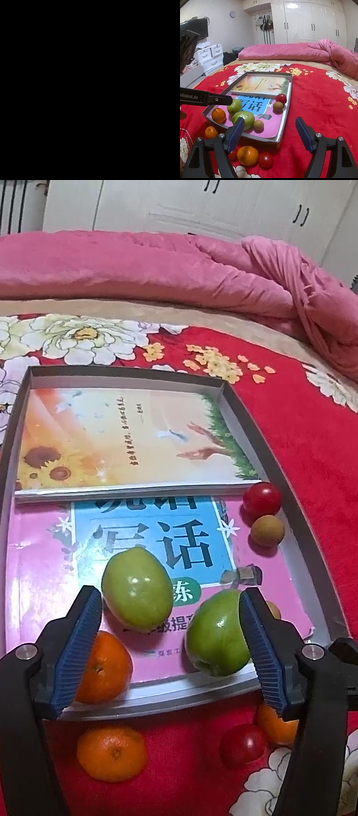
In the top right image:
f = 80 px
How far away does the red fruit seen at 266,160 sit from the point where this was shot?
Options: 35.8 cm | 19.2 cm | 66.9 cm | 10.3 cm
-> 10.3 cm
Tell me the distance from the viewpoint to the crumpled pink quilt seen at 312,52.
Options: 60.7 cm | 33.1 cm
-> 60.7 cm
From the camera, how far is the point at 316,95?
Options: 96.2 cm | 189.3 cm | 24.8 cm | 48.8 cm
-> 24.8 cm
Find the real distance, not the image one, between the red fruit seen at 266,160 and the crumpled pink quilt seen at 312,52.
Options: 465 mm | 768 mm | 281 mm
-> 768 mm
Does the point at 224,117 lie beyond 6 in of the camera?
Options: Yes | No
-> Yes
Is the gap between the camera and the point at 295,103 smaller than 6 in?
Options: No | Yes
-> No
